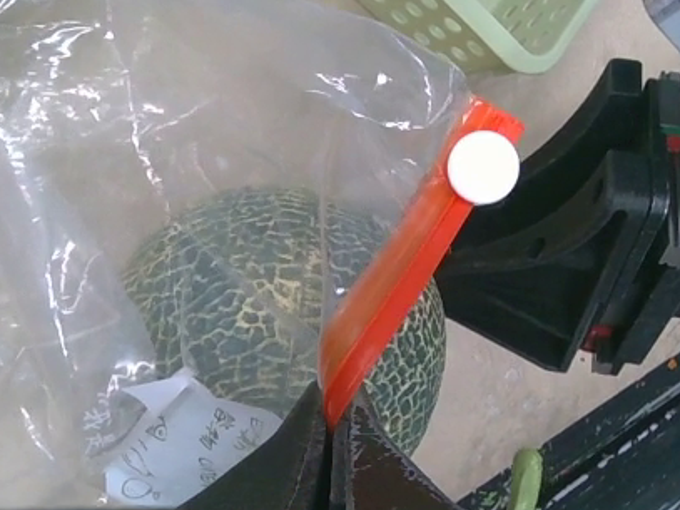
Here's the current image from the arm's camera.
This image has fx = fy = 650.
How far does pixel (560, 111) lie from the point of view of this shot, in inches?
14.9 inches.
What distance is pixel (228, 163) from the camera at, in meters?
0.318 meters.
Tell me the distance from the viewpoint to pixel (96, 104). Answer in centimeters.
29.9 centimeters.
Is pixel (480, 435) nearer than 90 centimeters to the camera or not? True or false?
True.
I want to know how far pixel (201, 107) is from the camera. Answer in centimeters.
31.4 centimeters.
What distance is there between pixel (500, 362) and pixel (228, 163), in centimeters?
19.2 centimeters.
